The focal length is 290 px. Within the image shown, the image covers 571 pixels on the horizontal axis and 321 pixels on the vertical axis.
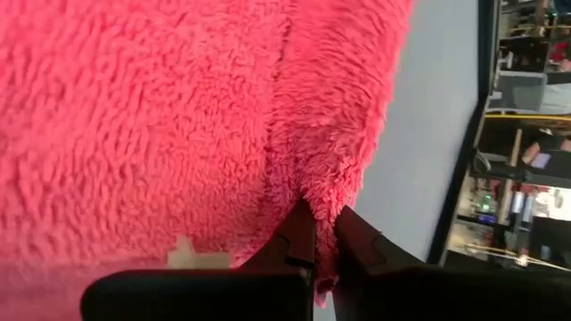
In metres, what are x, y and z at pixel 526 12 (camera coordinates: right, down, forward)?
(2.258, -1.405, 2.691)

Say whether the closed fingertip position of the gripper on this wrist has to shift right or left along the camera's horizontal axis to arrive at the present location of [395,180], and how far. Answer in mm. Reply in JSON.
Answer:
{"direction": "right", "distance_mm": 89}

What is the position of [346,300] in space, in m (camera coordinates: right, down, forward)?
(0.014, 0.033, 0.069)

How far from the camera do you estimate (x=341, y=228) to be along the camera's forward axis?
78 mm

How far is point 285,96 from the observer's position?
0.113 meters

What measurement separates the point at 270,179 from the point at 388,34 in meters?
0.072

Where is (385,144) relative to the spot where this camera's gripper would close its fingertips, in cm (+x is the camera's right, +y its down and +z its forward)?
(6.7, -3.3, 11.8)

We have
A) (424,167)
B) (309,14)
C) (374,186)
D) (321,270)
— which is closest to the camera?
(321,270)

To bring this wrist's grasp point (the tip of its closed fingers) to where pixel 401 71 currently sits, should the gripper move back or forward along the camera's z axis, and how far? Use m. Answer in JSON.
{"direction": "forward", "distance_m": 0.121}

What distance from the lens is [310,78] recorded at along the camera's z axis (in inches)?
4.40

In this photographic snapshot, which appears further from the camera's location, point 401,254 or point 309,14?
point 309,14

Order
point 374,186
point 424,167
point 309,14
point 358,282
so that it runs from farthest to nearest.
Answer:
point 424,167
point 374,186
point 309,14
point 358,282

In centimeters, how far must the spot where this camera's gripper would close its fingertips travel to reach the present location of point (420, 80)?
22.4

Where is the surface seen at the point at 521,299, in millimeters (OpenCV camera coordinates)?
(28, 16, 34)

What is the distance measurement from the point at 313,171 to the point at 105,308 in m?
0.076

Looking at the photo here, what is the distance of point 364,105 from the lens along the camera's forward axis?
107 mm

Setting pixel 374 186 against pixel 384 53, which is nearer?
pixel 384 53

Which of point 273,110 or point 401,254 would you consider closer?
point 401,254

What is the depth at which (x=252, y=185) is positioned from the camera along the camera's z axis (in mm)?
109

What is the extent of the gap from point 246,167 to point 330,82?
0.045 metres

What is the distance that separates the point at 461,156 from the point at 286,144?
50.3 centimetres

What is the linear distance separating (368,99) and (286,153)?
0.037m

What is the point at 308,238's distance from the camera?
72 mm

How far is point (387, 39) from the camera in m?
0.110

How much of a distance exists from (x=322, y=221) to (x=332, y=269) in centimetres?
1.4

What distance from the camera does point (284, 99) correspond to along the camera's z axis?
0.369 ft

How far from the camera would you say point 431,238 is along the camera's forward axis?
438 mm
